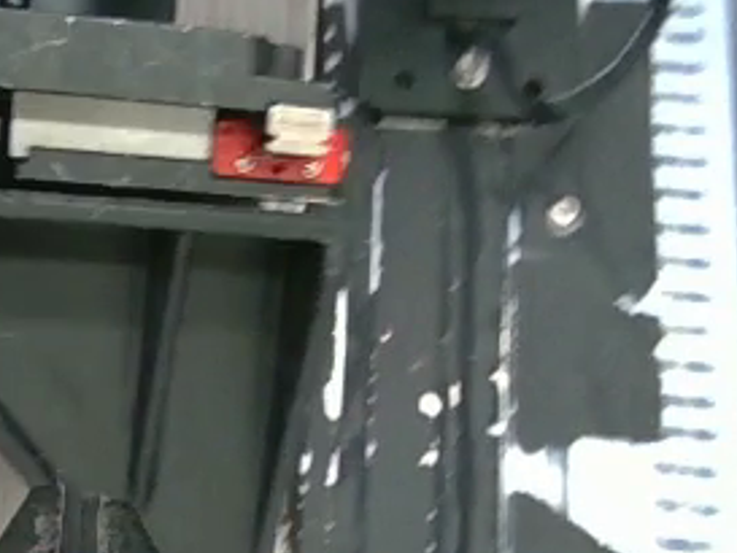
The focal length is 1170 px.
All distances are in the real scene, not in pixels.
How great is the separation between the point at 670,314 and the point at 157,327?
0.238 metres

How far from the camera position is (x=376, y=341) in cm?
36.6

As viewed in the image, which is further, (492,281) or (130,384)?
(492,281)

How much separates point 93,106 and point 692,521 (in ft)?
0.844

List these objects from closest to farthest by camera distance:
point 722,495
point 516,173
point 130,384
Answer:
point 130,384 → point 722,495 → point 516,173

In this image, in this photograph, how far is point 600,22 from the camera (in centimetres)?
40.9

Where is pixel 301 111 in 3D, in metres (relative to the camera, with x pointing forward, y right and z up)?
(0.162, -0.010, 0.022)

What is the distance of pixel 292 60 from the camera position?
0.166 metres

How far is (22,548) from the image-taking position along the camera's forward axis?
11.2cm

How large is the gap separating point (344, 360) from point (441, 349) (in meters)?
0.029

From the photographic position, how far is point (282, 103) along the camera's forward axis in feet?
0.529

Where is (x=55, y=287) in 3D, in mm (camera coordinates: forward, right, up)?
(171, -47, -1)

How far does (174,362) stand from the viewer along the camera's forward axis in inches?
7.00

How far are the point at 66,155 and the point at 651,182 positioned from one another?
27.1 centimetres

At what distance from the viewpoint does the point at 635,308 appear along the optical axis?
379mm

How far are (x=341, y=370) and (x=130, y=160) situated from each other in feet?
0.685

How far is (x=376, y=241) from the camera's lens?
0.377m

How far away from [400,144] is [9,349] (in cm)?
23.5

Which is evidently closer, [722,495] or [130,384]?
[130,384]

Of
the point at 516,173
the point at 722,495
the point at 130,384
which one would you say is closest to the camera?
the point at 130,384

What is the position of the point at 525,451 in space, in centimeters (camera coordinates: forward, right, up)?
(35.9, 4.4, -5.2)

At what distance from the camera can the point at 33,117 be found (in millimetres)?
153
